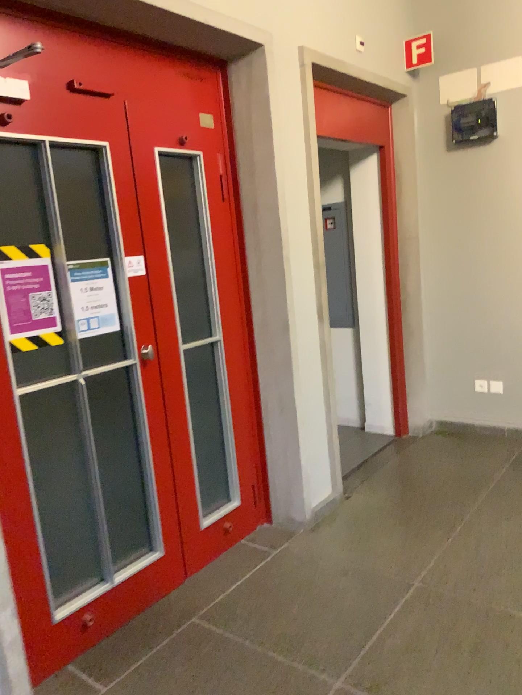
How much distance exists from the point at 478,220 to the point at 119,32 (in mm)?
2687

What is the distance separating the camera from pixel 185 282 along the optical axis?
122 inches

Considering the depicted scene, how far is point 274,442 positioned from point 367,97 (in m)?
2.20

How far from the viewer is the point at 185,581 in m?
2.63

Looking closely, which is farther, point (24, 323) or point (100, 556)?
point (100, 556)

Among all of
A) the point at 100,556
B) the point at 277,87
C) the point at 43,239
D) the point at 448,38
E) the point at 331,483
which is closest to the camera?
the point at 100,556

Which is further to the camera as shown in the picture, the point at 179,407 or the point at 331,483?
the point at 331,483

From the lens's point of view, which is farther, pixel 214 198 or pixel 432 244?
pixel 432 244

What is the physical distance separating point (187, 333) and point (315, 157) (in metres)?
1.75

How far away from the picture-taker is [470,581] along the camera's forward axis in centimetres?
246

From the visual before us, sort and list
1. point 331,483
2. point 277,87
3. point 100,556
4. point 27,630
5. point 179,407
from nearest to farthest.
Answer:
point 27,630 → point 100,556 → point 179,407 → point 277,87 → point 331,483

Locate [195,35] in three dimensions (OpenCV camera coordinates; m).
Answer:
(-0.27, -1.27, 2.39)

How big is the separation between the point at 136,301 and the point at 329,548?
1528 mm

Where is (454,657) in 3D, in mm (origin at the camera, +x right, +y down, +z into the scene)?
(690, 1129, 2045)

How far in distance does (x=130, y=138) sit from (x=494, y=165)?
2577mm

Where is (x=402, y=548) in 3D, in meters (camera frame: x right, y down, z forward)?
(0.69, 1.00, 2.77)

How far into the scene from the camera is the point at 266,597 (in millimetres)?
2477

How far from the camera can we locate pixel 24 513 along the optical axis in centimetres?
203

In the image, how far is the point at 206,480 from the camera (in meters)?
2.92

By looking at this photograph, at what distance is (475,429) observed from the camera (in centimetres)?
420

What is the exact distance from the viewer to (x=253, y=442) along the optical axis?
3.00 m

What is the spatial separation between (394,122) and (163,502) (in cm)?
293

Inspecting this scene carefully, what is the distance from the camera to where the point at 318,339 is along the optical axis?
3135 millimetres
